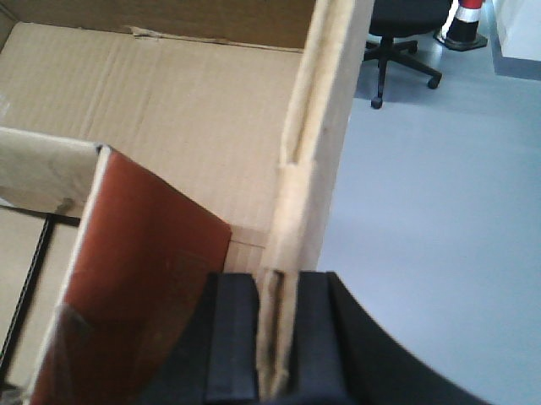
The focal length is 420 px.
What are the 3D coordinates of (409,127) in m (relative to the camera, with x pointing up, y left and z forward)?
(0.236, -0.536, 1.614)

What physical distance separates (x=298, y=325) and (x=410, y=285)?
1175 mm

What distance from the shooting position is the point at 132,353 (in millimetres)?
192

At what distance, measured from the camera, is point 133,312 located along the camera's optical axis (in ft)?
0.602

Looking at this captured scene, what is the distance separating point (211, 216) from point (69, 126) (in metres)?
0.174

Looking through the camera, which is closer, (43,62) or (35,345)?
(35,345)

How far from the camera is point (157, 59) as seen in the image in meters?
0.342

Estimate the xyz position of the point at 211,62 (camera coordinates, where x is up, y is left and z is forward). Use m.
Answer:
(0.102, 0.048, 0.336)

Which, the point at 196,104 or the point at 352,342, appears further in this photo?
the point at 196,104

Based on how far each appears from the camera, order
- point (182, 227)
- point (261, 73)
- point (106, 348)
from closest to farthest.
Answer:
point (106, 348) < point (182, 227) < point (261, 73)

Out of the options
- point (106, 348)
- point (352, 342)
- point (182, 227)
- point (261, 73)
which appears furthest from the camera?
point (261, 73)

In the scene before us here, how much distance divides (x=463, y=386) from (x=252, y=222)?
1.133m

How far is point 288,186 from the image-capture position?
0.394ft

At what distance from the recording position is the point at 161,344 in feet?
0.739

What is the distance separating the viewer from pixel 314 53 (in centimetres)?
13.4

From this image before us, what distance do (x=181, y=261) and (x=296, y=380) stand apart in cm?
15.0

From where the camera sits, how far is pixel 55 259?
29.2 centimetres

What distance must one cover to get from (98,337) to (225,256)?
129mm

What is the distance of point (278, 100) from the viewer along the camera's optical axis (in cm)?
31.0

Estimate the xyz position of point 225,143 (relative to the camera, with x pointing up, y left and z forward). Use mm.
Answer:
(34, 34, 307)

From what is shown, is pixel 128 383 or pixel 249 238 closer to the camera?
pixel 128 383

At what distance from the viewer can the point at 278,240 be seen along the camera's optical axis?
11.5 centimetres

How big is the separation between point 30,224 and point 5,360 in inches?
3.70
